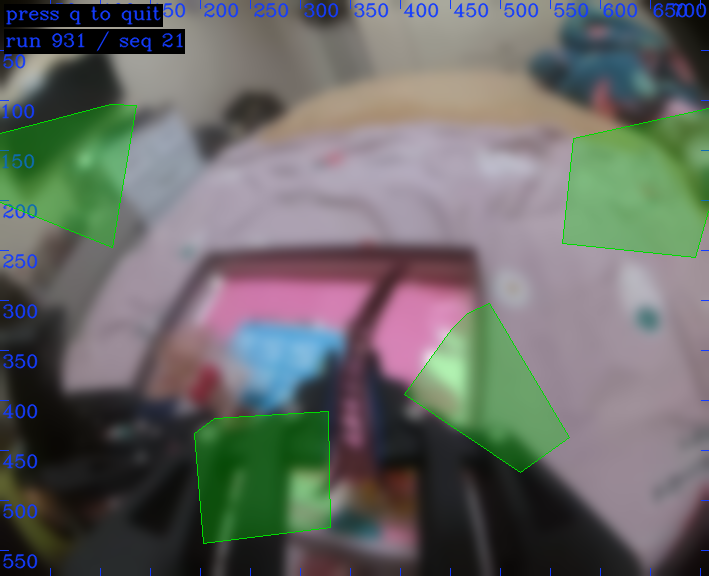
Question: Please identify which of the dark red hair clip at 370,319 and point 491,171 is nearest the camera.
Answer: dark red hair clip at 370,319

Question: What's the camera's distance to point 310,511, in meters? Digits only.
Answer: 0.140

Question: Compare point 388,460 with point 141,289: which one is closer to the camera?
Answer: point 388,460

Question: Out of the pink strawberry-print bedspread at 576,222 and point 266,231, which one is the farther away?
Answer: point 266,231

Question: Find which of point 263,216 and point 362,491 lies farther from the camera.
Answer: point 263,216

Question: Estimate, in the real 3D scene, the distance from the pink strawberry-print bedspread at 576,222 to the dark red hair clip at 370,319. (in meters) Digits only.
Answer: 0.274

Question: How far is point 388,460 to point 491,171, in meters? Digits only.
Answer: 0.358

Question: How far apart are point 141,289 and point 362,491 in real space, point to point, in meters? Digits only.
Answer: 0.454

